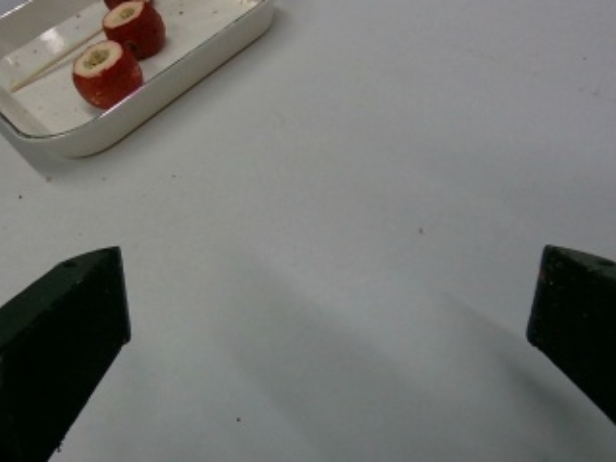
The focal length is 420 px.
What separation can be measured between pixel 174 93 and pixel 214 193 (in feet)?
0.21

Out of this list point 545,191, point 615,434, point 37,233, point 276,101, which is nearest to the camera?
point 615,434

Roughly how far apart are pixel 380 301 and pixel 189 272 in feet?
0.20

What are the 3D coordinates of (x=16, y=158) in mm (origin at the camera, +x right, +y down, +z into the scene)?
(-137, -34, 189)

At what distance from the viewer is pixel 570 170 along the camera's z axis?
0.14m

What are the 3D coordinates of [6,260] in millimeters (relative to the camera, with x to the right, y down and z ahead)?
(-115, 11, 153)

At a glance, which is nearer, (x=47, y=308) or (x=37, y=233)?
(x=47, y=308)

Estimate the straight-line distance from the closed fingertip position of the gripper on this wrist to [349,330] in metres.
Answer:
0.02

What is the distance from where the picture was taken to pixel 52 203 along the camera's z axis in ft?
0.55

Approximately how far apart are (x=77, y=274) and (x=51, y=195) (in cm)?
12.0

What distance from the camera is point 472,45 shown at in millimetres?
183

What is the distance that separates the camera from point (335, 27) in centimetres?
20.7

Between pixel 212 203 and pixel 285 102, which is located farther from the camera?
pixel 285 102

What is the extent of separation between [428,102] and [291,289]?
94mm

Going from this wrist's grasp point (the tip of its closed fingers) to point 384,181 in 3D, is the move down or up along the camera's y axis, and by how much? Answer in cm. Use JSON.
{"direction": "up", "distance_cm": 2.6}

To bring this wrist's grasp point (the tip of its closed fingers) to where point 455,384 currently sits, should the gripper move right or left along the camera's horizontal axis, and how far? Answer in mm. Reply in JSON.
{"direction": "right", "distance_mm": 34}

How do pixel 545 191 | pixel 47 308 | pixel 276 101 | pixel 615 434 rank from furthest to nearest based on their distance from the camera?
pixel 276 101
pixel 545 191
pixel 615 434
pixel 47 308

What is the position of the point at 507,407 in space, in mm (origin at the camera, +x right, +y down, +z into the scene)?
(47, 42, 102)

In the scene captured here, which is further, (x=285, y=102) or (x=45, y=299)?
(x=285, y=102)

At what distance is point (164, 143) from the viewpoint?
0.18m

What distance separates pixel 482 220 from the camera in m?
0.13

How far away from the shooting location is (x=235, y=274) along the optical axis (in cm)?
13.4

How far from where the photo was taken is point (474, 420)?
10.1 centimetres

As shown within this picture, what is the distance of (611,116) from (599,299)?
4.25 inches

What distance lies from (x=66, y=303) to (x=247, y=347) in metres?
0.06

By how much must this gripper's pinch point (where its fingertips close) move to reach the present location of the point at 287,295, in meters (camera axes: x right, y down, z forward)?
(-0.010, 0.011, 0.015)

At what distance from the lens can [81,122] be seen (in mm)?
192
